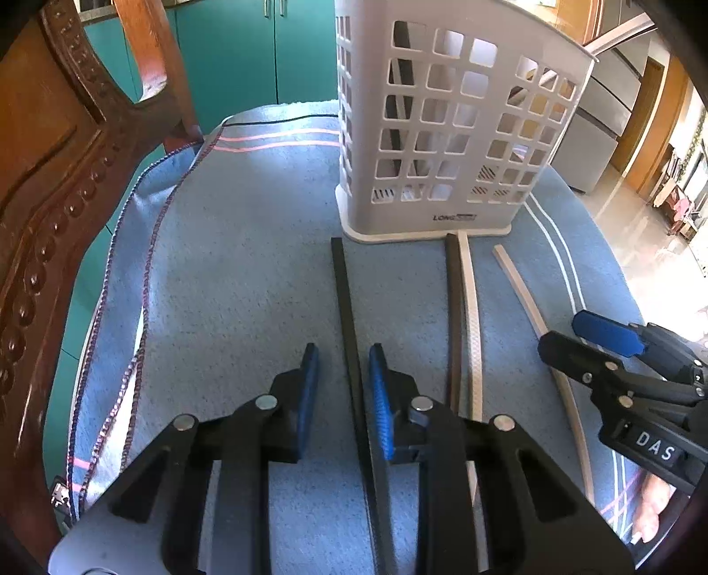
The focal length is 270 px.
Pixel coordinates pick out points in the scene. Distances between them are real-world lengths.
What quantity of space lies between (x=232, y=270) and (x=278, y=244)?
0.031 metres

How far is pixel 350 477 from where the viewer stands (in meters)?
0.092

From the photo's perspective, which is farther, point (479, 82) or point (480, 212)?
point (480, 212)

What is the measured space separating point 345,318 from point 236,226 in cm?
8.9

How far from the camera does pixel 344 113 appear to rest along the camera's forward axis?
4.93 inches

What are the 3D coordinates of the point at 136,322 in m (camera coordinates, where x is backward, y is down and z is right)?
(-0.114, 0.020, -0.111)

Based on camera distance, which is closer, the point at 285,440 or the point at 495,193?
the point at 285,440

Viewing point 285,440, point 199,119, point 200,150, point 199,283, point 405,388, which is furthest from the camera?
point 199,119

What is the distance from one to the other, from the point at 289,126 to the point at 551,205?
0.253 metres

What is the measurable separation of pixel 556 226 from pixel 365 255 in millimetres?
173

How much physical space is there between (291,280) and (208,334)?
5.2cm

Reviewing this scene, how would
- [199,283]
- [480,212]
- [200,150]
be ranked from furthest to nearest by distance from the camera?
[200,150], [480,212], [199,283]

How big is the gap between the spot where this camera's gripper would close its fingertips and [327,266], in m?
0.050

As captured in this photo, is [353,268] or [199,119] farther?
[199,119]

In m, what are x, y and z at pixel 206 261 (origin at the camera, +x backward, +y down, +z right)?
(-0.142, -0.014, -0.078)

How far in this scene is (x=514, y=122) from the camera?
0.323 ft

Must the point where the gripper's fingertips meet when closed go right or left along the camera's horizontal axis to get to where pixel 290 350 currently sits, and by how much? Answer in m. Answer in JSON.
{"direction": "left", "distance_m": 0.024}

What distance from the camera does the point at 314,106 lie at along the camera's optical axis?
8.72 inches

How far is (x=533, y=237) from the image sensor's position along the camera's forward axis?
0.564ft

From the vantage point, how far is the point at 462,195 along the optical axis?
142 millimetres

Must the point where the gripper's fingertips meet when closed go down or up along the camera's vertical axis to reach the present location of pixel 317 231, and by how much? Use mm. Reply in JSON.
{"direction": "up", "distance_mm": 68}

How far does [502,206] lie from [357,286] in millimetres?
111

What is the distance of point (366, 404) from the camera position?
11.1 centimetres

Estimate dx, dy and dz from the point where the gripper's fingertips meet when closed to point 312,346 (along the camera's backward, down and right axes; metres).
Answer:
(0.011, -0.008, -0.014)

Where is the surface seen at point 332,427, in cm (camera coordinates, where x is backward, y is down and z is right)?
(-10.5, 6.1, -0.5)

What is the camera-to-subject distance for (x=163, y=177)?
169 millimetres

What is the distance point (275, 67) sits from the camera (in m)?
0.810
